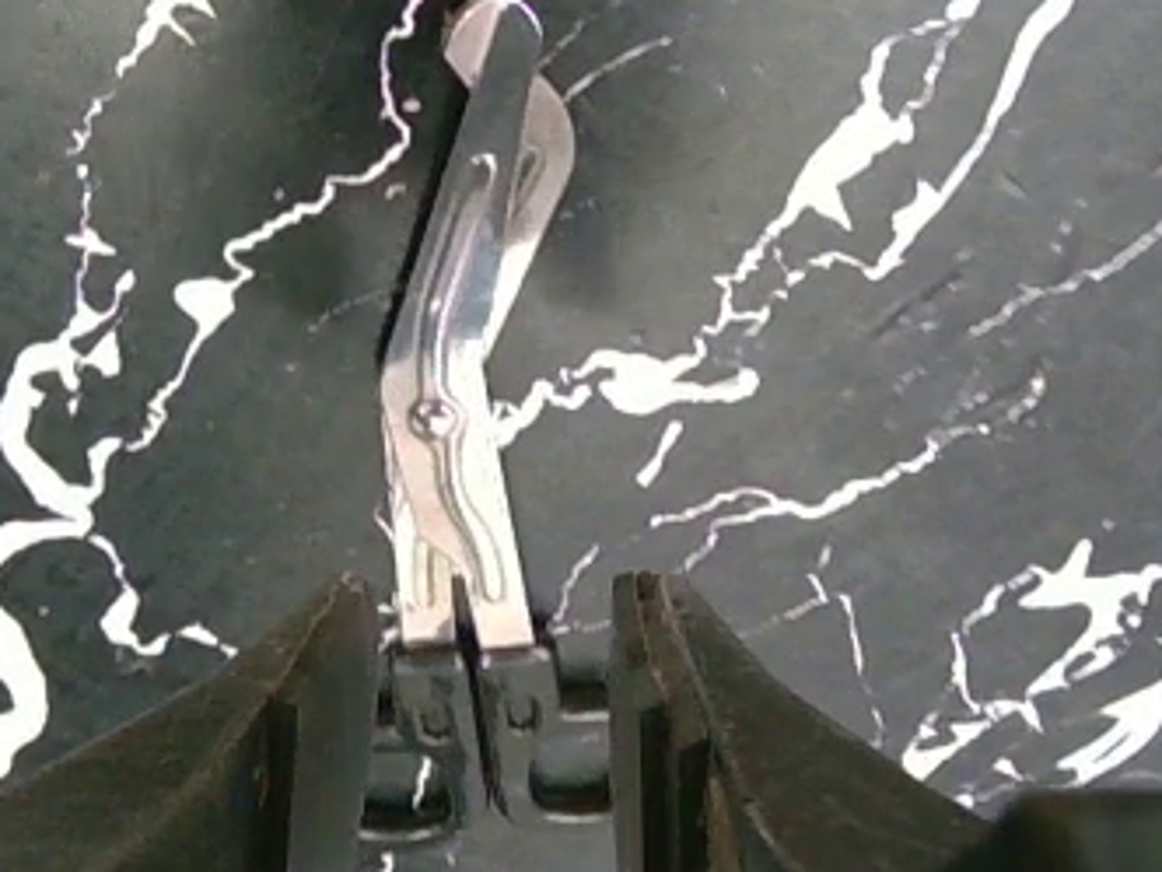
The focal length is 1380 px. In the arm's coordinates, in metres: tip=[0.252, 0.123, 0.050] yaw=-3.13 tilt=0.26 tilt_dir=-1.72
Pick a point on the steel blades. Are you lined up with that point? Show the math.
Steel blades: pixel (463, 369)
Where the gripper would land: (485, 406)
Error right in the image ≈ -0.002 m
Error up in the image ≈ 0.006 m
Image right, in the arm's axes = (cos(yaw), sin(yaw)) = (cos(-3.13), sin(-3.13)) = (-1.000, -0.012)
Image up, in the arm's axes = (-sin(yaw), cos(yaw)) = (0.012, -1.000)
Move = error right × image right + error up × image up = -0.002 × (-1.000, -0.012) + 0.006 × (0.012, -1.000) = (0.002, -0.006) m
New position = tip + move = (0.252, 0.123) + (0.002, -0.006) = (0.254, 0.117) m
Distance to move = √(0.002² + (-0.006)²) = 0.006 m
Lined up (within 0.02 m)? 0.006 < 0.02, so yes
